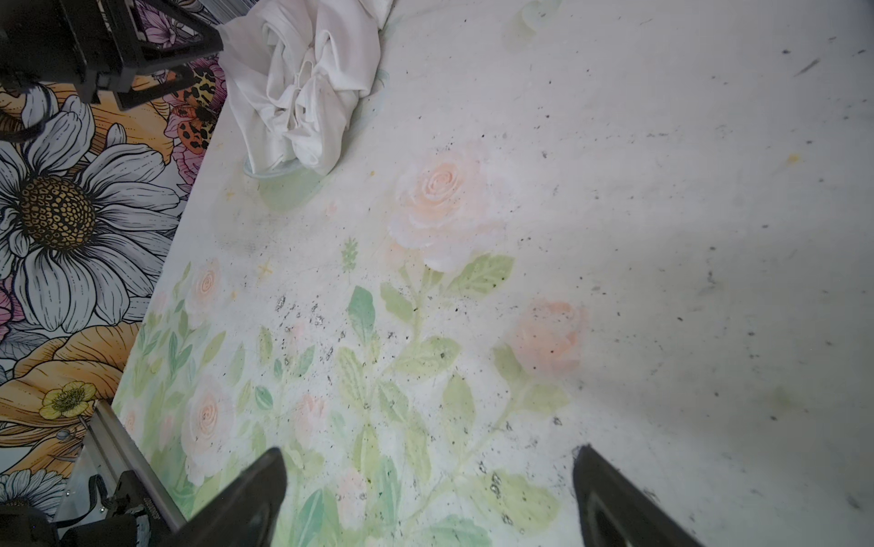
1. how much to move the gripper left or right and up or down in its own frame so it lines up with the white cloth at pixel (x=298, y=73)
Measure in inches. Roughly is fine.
The sideways and vertical offset from the gripper's axis to the white cloth at pixel (x=298, y=73) is 6 inches to the left and 5 inches up.
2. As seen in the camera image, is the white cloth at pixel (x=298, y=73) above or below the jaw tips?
The white cloth at pixel (x=298, y=73) appears above the jaw tips in the camera image.
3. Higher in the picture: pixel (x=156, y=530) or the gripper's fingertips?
In the picture, the gripper's fingertips appear higher than pixel (x=156, y=530).
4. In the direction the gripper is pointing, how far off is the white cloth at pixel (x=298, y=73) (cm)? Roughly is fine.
The white cloth at pixel (x=298, y=73) is 34 centimetres ahead.
